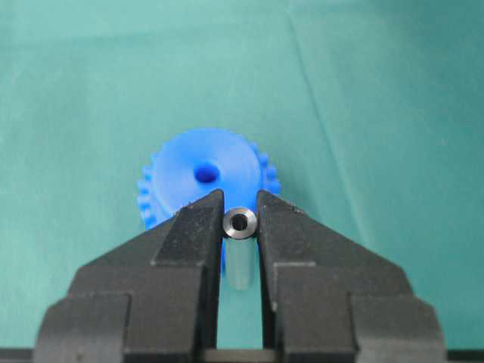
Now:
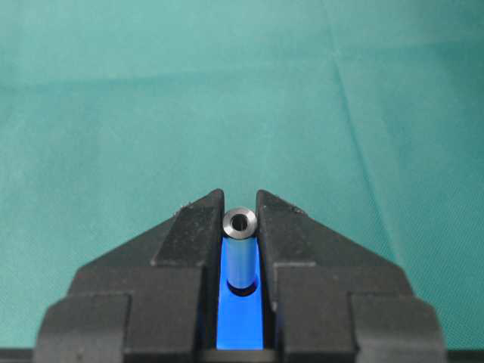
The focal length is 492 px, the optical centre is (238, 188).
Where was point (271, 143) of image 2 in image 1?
[234, 84]
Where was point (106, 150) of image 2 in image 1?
[91, 94]
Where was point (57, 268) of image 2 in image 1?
[52, 188]
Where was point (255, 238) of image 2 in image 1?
moved
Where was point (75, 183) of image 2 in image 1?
[65, 121]
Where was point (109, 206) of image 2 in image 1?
[95, 139]
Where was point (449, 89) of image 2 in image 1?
[389, 36]
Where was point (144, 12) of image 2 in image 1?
out of view
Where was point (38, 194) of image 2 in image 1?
[34, 131]
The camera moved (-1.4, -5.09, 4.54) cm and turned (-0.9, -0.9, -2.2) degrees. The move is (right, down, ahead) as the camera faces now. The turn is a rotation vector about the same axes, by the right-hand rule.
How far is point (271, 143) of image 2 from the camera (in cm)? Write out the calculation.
Same point in image 1: (234, 84)
Lens distortion: small
Corrected for the turn = (234, 84) rotated by (0.9, 0.9, 2.2) degrees = (246, 76)
Disparity in y = 76 - 143 = -67 px
Pixels from centre = 76 - 188 = -112 px
Depth = (focal length × move down - pixels from centre × move ahead) / disparity = (492 × (-5.09) - (-112) × 4.54) / (-67) = (-2504.28 - (-508.48)) / (-67) = -1995.8 / (-67) = 29.8 cm
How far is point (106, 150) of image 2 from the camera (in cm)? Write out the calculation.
Same point in image 1: (91, 94)
Lens distortion: small
Corrected for the turn = (91, 94) rotated by (0.9, 0.9, 2.2) degrees = (103, 81)
Disparity in y = 81 - 150 = -69 px
Pixels from centre = 81 - 188 = -107 px
Depth = (focal length × move down - pixels from centre × move ahead) / disparity = (492 × (-5.09) - (-107) × 4.54) / (-69) = (-2504.28 - (-485.78)) / (-69) = -2018.5 / (-69) = 29.3 cm
